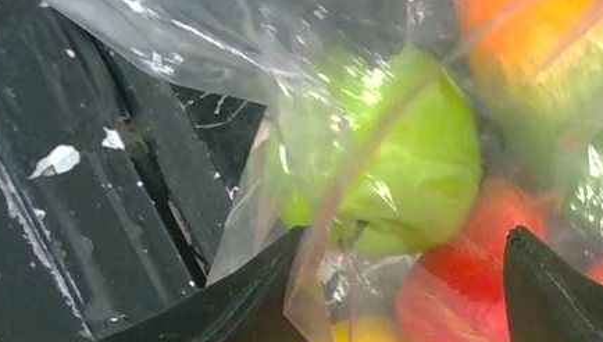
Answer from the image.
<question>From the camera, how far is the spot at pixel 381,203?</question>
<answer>7.8 inches.</answer>
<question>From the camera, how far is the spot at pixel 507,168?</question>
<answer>8.3 inches.</answer>
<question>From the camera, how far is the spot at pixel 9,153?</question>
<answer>13.1 inches.</answer>
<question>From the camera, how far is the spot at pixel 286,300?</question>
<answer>4.7 inches.</answer>
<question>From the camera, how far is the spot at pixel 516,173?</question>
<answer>8.2 inches.</answer>
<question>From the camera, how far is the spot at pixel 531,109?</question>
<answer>7.7 inches.</answer>
